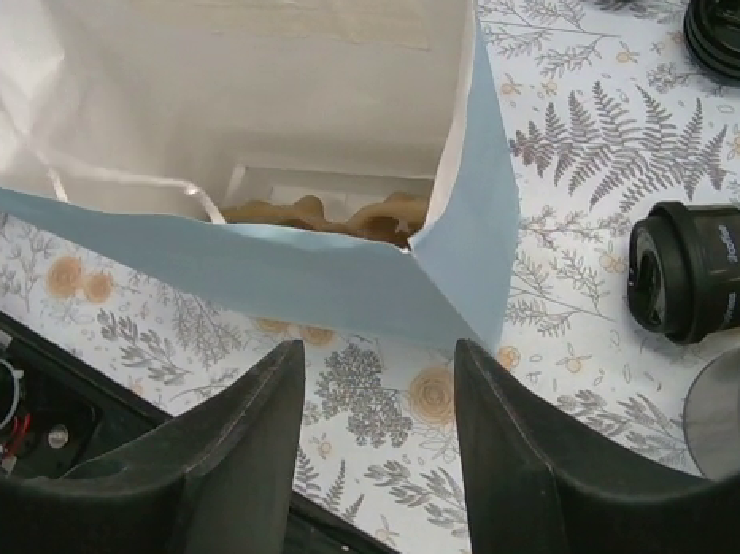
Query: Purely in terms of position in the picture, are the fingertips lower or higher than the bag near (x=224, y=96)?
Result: Lower
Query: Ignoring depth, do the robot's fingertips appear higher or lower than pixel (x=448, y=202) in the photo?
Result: Lower
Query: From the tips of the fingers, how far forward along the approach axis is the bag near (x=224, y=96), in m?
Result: About 0.258 meters
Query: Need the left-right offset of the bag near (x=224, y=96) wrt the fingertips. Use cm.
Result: Left 10.0 centimeters
